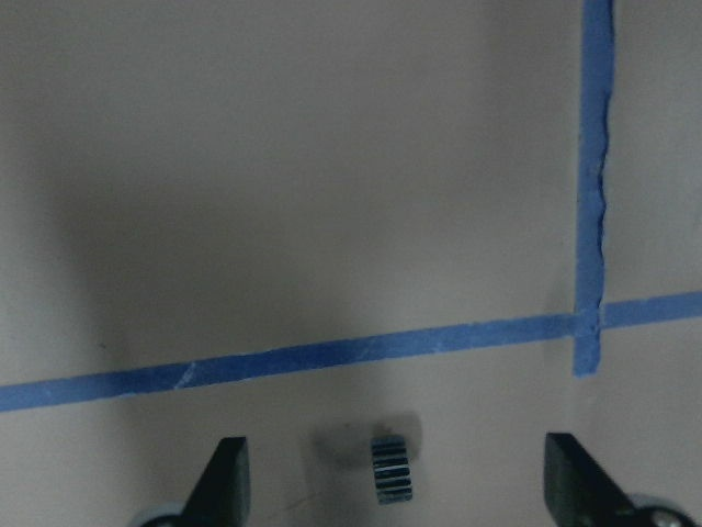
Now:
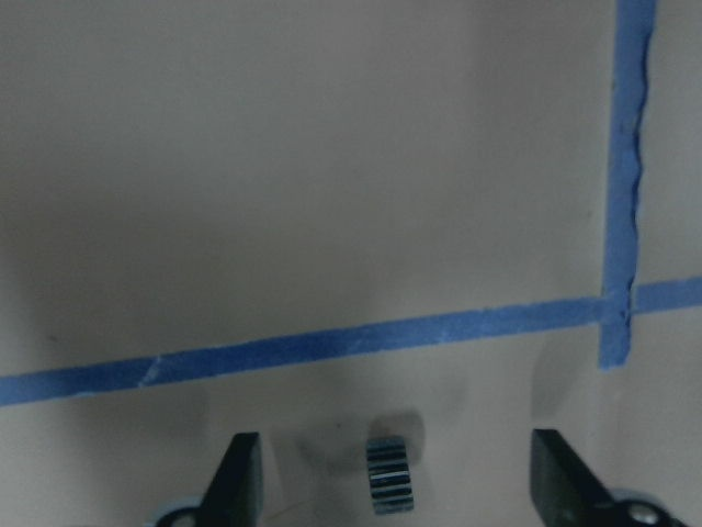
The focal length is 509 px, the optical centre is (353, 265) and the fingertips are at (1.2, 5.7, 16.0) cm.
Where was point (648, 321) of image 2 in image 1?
[616, 335]
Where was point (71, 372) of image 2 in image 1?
[117, 375]
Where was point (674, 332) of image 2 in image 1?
[637, 344]
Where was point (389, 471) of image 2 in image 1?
[391, 464]
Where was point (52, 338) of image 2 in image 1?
[101, 345]
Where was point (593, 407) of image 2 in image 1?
[570, 411]
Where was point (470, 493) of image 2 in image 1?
[461, 486]
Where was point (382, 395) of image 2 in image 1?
[385, 399]
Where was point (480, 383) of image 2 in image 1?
[471, 388]
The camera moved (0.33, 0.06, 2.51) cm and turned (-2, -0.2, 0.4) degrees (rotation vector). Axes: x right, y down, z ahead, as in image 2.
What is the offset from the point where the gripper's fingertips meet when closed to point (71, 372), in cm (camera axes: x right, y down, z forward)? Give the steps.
In image 1: (117, 375)
Lens distortion: small
Corrected for the turn = (117, 375) rotated by (2, 0.2, -0.4) degrees = (121, 358)
Parallax in x = 121 - 71 = 50 px
Pixels from centre = 121 - 353 = -232 px
Depth = (focal length * move right - pixels from centre * move ahead) / parallax = (509 * 0.33 - (-232) * 2.51) / 50 = (167.97 - (-582.32)) / 50 = 750.29 / 50 = 15.0 cm
Right of the camera = (x - centre x) * depth / focal length = (71 - 353) * 15.0 / 509 = -8.3 cm
Down from the camera = (y - centre y) * depth / focal length = (372 - 265) * 15.0 / 509 = 3.2 cm
Offset = (right, down, depth) - fingertips = (-8.3, 3.2, 15.0) - (1.2, 5.7, 16.0) = (-9.5, -2.5, -1.0) cm
Is that point where the fingertips would close? no
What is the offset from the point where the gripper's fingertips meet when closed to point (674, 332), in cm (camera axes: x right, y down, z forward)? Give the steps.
In image 1: (637, 344)
Lens distortion: small
Corrected for the turn = (637, 344) rotated by (2, 0.2, -0.4) degrees = (638, 324)
Parallax in x = 638 - 674 = -36 px
Pixels from centre = 638 - 353 = 285 px
Depth = (focal length * move right - pixels from centre * move ahead) / parallax = (509 * 0.33 - 285 * 2.51) / (-36) = (167.97 - 715.35) / (-36) = -547.38 / (-36) = 15.2 cm
Right of the camera = (x - centre x) * depth / focal length = (674 - 353) * 15.2 / 509 = 9.6 cm
Down from the camera = (y - centre y) * depth / focal length = (332 - 265) * 15.2 / 509 = 2.0 cm
Offset = (right, down, depth) - fingertips = (9.6, 2.0, 15.2) - (1.2, 5.7, 16.0) = (8.4, -3.7, -0.8) cm
Is that point where the fingertips would close? no
